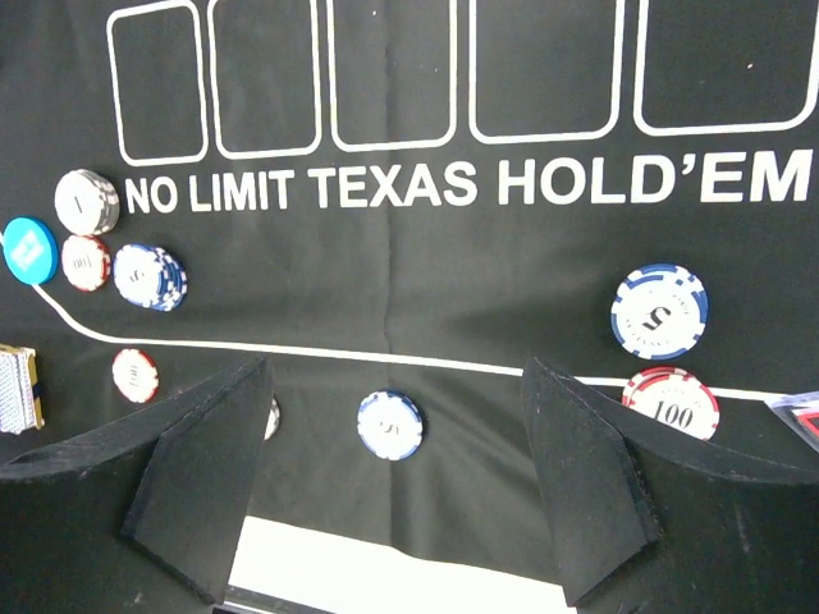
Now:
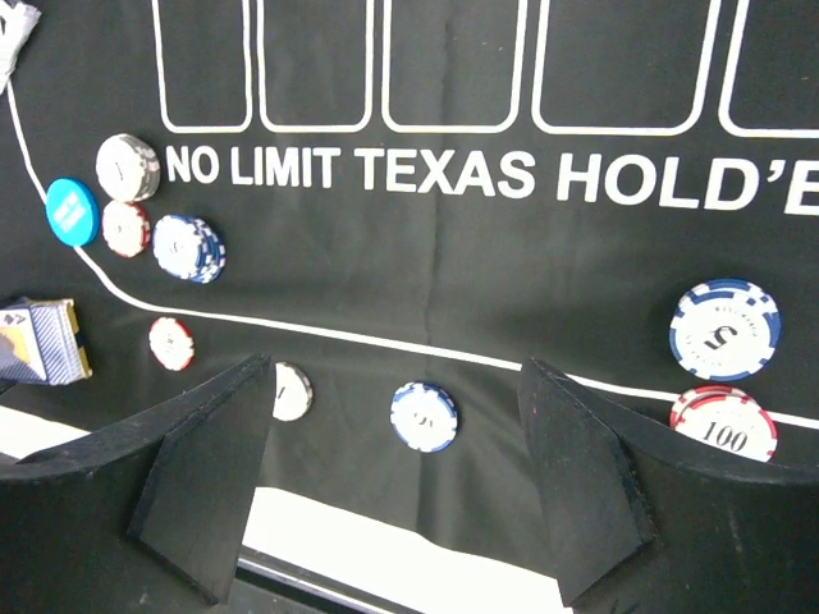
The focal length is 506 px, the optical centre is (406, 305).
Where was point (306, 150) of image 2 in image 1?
[261, 174]
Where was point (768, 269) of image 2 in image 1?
[692, 252]
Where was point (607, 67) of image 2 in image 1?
[532, 81]
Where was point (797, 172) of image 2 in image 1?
[707, 164]
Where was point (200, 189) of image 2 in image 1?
[160, 219]
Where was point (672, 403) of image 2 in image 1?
[622, 388]
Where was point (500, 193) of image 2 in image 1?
[447, 202]
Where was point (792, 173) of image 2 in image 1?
[703, 165]
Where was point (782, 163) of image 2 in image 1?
[693, 156]
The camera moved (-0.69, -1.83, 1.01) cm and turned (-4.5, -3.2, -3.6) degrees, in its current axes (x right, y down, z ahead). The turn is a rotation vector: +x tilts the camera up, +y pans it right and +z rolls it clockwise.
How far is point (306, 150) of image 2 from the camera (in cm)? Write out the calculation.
Same point in image 1: (261, 174)
Lens distortion: small
Corrected for the turn = (261, 174) rotated by (4.5, 3.2, 3.6) degrees = (298, 125)
Parallax in y = 125 - 150 = -25 px
Pixels from centre = 125 - 305 = -180 px
Depth = (focal length · move down - pixels from centre · move ahead) / parallax = (506 · (-1.83) - (-180) · 1.01) / (-25) = (-925.98 - (-181.8)) / (-25) = -744.18 / (-25) = 29.8 cm
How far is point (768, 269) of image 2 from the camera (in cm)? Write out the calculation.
Same point in image 1: (692, 252)
Lens distortion: small
Corrected for the turn = (692, 252) rotated by (4.5, 3.2, 3.6) degrees = (738, 229)
Parallax in y = 229 - 269 = -40 px
Pixels from centre = 229 - 305 = -76 px
Depth = (focal length · move down - pixels from centre · move ahead) / parallax = (506 · (-1.83) - (-76) · 1.01) / (-40) = (-925.98 - (-76.76)) / (-40) = -849.22 / (-40) = 21.2 cm
